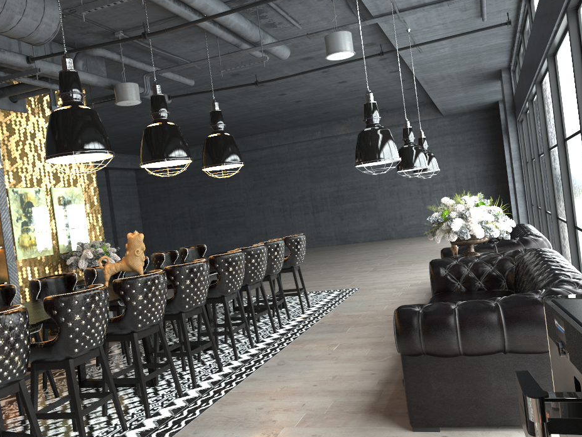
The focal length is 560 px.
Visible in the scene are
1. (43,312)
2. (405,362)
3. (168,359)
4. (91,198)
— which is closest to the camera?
(405,362)

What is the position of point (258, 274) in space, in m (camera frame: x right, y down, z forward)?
(-0.37, 0.64, 6.39)

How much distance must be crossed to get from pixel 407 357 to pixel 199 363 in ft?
9.61

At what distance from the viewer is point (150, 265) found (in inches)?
857

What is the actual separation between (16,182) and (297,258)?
14.6ft

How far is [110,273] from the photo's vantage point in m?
5.59

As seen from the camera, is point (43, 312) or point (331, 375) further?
point (331, 375)

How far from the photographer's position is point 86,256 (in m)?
8.91

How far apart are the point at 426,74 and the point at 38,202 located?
7.63 meters

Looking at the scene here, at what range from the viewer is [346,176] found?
19.4m

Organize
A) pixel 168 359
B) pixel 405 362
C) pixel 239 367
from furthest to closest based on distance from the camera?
pixel 239 367 → pixel 168 359 → pixel 405 362

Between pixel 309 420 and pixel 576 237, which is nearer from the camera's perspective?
pixel 309 420

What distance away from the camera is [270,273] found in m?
7.02

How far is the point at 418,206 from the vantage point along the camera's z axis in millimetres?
18667

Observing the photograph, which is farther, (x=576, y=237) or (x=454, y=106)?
(x=454, y=106)

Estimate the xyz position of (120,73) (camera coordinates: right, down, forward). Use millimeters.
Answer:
(-3129, -2658, 10230)

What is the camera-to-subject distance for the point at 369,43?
10340 millimetres

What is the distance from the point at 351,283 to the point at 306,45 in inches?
171

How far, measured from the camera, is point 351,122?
752 inches

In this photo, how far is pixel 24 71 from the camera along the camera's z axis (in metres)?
6.75

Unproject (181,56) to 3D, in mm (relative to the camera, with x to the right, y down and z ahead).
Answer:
(-1894, -2810, 9674)

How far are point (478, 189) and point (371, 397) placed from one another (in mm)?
15097

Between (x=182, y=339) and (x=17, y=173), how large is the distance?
4678mm
